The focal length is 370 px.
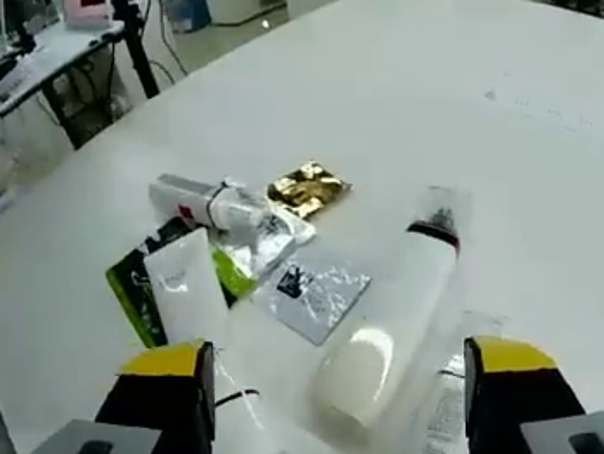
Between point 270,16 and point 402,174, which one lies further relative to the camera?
point 270,16

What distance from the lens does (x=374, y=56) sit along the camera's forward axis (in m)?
0.51

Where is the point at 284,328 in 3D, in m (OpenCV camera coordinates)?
(-0.012, 0.069, 0.243)

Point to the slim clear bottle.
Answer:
(430, 451)

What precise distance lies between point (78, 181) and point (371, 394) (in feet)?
1.47

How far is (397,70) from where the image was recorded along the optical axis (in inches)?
18.32

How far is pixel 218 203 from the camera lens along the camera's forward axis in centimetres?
29.1

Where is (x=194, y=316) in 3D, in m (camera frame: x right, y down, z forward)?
(-0.071, 0.060, 0.231)

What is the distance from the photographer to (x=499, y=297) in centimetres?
22.1

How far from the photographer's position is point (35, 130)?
4.487ft

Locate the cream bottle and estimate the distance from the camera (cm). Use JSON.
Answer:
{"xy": [378, 328], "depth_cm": 18.8}

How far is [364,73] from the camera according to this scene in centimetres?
47.3

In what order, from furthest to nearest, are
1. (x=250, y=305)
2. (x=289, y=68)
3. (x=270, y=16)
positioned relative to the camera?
(x=270, y=16)
(x=289, y=68)
(x=250, y=305)

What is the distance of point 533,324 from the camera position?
19.9 centimetres

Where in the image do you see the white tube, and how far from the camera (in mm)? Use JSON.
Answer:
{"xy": [205, 321], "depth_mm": 227}

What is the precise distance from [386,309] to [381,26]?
0.60 metres

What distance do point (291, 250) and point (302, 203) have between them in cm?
5.1

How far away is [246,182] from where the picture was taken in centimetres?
35.5

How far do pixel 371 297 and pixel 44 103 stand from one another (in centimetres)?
186.9

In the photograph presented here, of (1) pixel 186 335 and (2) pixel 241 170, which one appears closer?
(1) pixel 186 335
